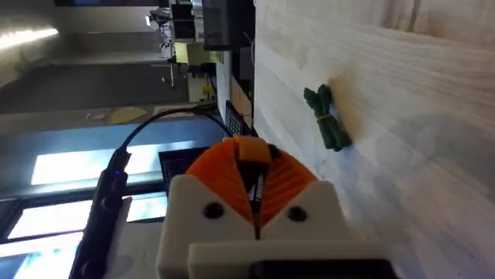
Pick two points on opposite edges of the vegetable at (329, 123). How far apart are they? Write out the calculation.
Physical span ≈ 8.7 cm
Opposite edges: (316, 90), (340, 149)
Span in the image = √((340 - 316)² + (149 - 90)²) = 64 px
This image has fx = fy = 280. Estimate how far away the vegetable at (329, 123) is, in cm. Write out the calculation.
Depth = focal length · physical span / span in the image = 280 · 8.7 / 64 = 38.1 cm
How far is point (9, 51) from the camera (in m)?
4.462
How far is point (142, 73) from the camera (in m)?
4.733
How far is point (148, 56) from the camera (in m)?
5.119
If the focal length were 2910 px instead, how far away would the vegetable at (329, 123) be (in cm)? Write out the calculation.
Depth = focal length · physical span / span in the image = 2910 · 8.7 / 64 = 395.6 cm
